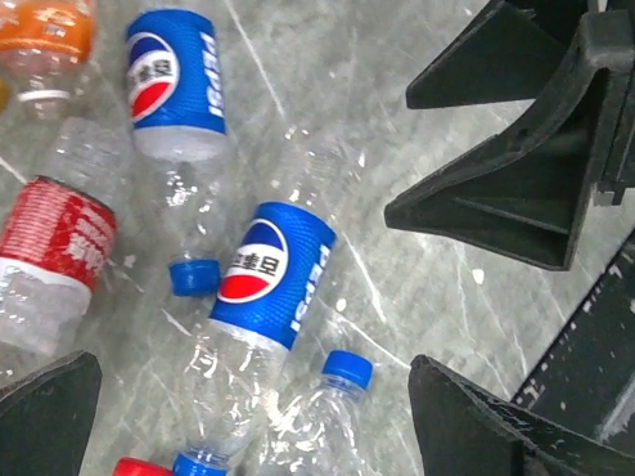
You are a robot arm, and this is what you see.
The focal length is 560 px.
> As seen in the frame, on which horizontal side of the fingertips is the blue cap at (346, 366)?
right
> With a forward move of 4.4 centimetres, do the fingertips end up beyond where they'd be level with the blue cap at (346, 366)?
no
